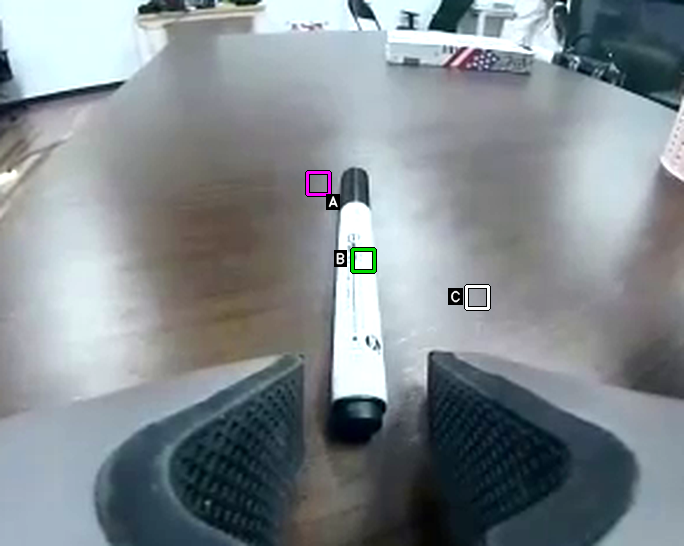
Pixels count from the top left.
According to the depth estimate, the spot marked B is 150 mm from the camera.
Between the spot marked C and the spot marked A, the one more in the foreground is the spot marked C.
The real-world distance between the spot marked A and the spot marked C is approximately 121 mm.
